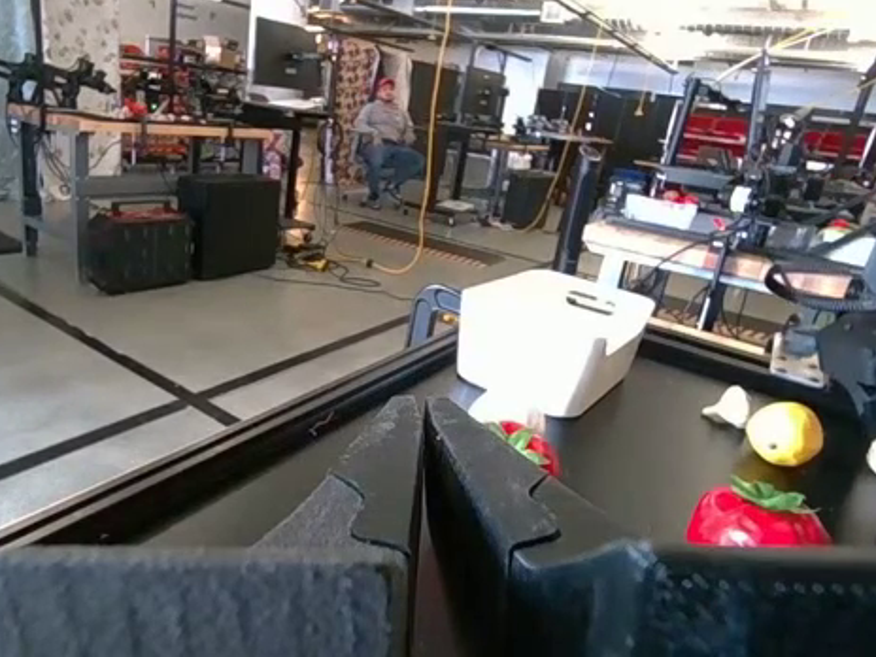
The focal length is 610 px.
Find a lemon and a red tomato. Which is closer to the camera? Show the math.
Lemon: pixel (784, 423), depth ≈ 49.4 cm
Red tomato: pixel (750, 514), depth ≈ 32.6 cm
Compare the depths: 32.6 < 49.4
Closer: red tomato
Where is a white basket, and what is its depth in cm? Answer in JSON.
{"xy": [552, 327], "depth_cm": 52.4}
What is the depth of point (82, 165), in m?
3.314
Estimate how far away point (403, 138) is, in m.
5.275
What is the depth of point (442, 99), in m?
5.364
